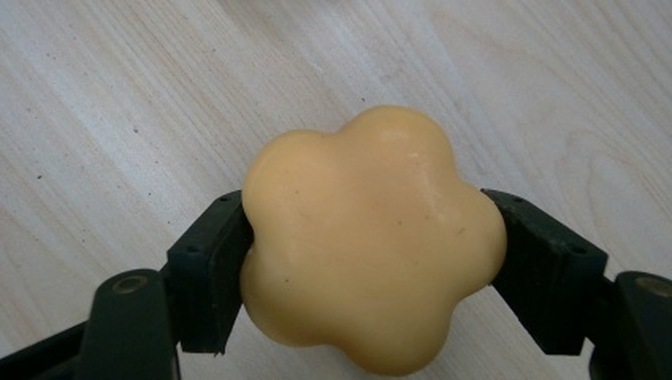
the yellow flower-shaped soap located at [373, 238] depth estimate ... 72 millimetres
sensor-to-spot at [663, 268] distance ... 141 millimetres
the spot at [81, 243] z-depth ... 126 millimetres
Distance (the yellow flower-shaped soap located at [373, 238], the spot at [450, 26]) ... 108 millimetres
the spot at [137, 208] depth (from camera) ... 128 millimetres
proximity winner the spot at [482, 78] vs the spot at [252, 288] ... the spot at [252, 288]
